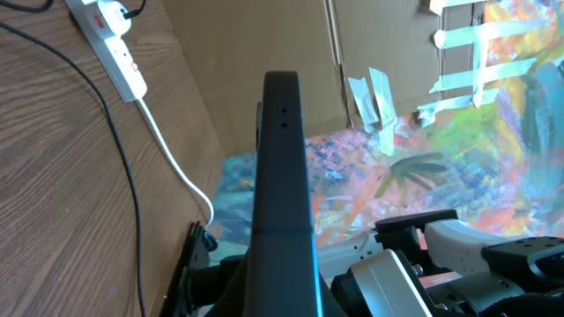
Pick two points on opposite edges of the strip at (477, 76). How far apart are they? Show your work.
True span ≈ 30.6 cm
Edges: (435, 85), (531, 65)
Span in pixels = √((531 − 435)² + (85 − 65)²) = 98 px
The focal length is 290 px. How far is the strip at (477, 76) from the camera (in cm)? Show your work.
Depth = focal length × true span / span in pixels = 290 × 30.6 / 98 = 90.6 cm
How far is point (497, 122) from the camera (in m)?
0.996
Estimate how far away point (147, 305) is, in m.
0.424
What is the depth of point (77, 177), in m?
0.353
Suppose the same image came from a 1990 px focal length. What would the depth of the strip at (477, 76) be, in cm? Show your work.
Depth = focal length × true span / span in pixels = 1990 × 30.6 / 98 = 621.4 cm
